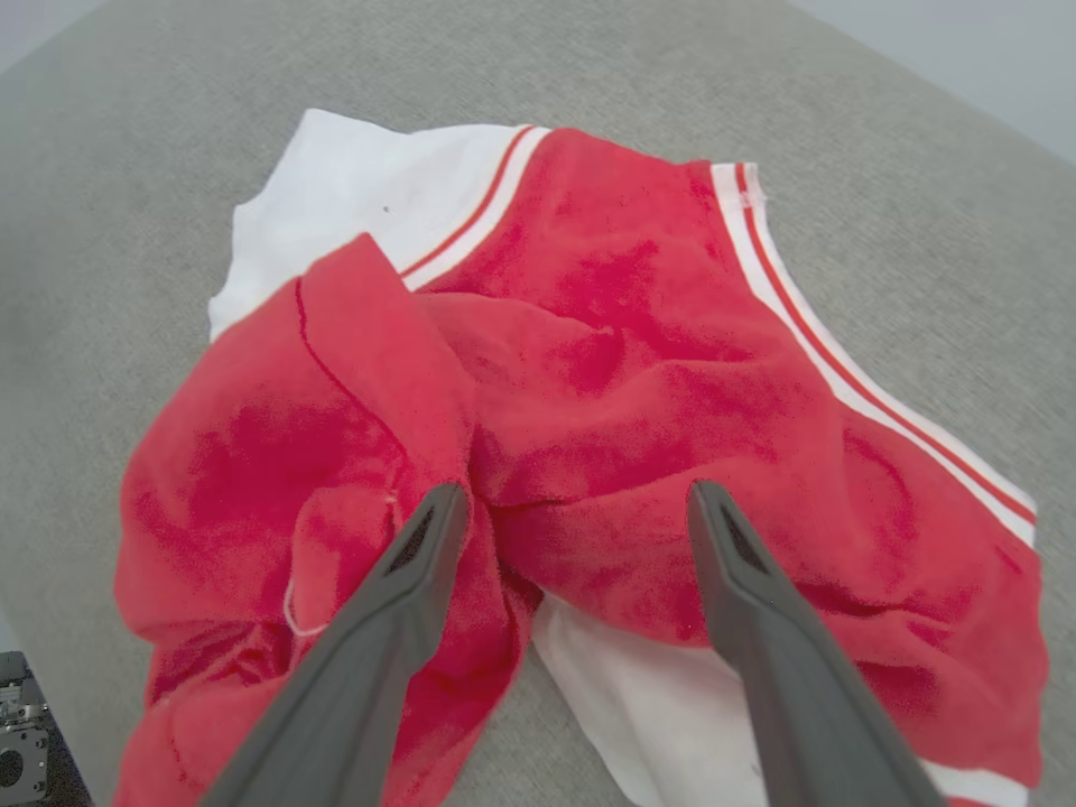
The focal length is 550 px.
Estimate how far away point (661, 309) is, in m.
0.190
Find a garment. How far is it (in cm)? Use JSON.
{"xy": [516, 323], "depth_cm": 18.2}
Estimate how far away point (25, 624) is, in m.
0.221
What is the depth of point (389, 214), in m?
0.231
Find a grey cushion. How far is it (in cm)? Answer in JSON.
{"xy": [1019, 300], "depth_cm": 21.4}
